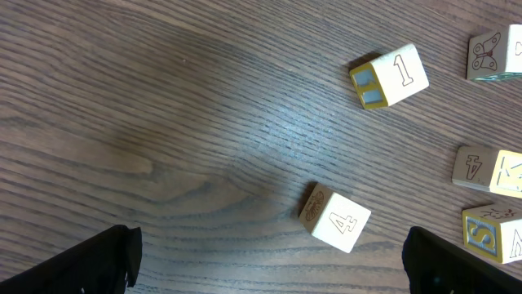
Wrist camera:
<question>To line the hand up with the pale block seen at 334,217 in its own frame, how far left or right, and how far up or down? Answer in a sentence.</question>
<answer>Move 4.5 centimetres to the right and 3.8 centimetres down.</answer>
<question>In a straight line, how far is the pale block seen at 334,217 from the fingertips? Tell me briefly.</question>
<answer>Roughly 8.2 centimetres.</answer>
